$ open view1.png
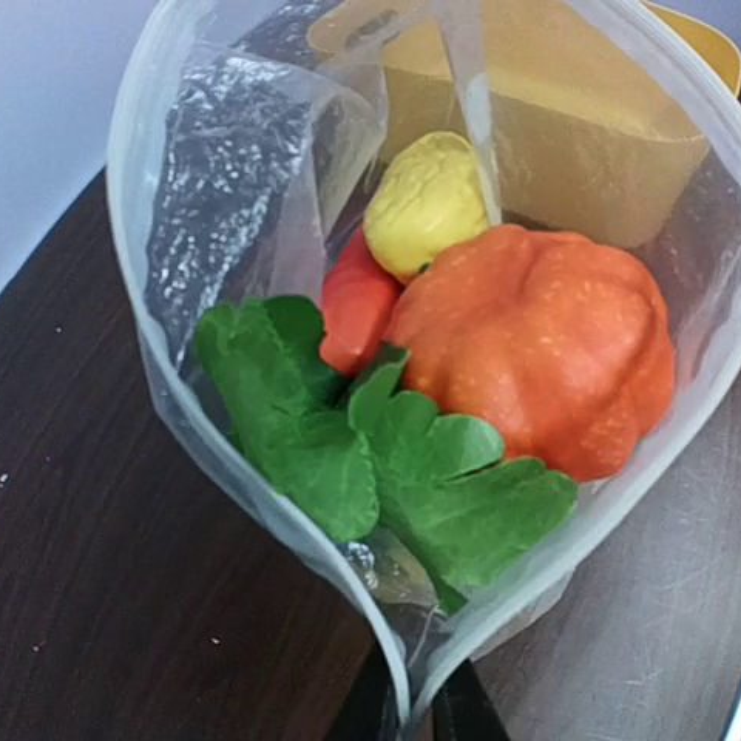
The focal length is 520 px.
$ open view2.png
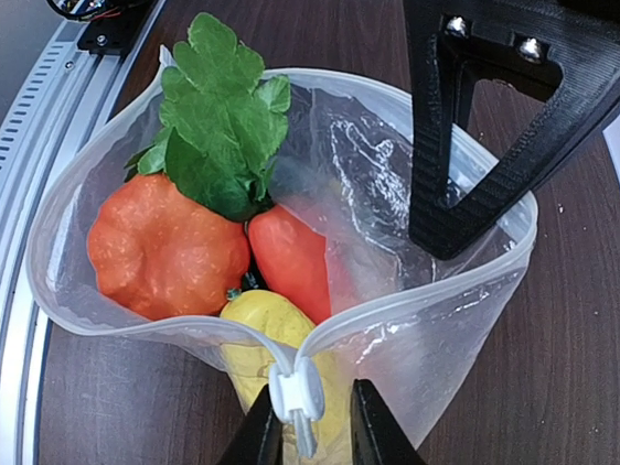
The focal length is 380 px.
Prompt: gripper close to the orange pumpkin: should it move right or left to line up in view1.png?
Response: Right.

